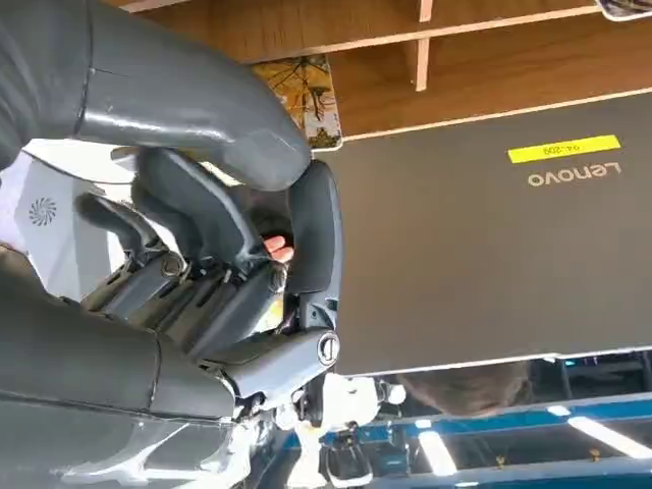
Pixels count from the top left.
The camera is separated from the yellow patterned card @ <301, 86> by 5.7 inches.
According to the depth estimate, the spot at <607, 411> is 198.9 inches from the camera.
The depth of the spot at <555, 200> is 12.2 inches.
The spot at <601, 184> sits 12.2 inches from the camera.
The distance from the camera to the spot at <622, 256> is 11.3 inches.
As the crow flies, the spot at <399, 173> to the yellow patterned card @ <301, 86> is 7.9 inches.
